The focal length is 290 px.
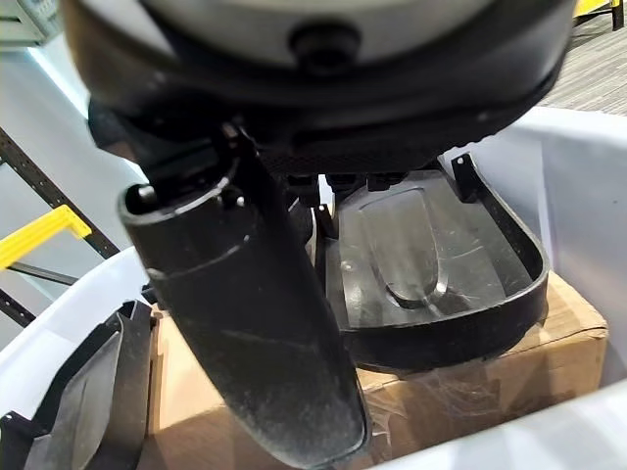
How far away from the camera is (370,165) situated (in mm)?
69

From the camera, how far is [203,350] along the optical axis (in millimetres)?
68

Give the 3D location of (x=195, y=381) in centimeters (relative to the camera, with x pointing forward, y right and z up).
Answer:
(20.9, -8.0, -9.4)

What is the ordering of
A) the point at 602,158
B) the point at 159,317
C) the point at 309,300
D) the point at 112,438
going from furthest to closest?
the point at 159,317 > the point at 112,438 > the point at 602,158 > the point at 309,300

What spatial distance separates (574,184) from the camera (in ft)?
0.444

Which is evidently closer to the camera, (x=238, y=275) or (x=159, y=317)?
(x=238, y=275)

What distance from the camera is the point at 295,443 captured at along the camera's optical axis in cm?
8.3

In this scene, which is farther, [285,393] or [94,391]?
[94,391]

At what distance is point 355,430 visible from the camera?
86mm

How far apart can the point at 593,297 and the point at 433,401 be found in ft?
0.311

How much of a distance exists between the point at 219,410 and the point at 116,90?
7.31 inches

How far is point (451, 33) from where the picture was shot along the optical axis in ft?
0.141

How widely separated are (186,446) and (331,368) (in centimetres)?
18.0

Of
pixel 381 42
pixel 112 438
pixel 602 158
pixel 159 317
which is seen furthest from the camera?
pixel 159 317

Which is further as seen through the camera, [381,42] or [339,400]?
[339,400]

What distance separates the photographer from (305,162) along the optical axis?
0.065m

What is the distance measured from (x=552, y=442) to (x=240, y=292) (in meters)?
0.147

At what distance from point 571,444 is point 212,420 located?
0.183m

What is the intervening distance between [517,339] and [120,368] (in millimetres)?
264

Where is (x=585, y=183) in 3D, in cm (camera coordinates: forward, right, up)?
(12.9, 12.1, 2.8)

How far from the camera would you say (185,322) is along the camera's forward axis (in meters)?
0.065

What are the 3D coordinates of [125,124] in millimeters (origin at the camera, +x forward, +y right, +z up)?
(54, -34, 22)

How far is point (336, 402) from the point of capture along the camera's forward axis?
7.9 cm
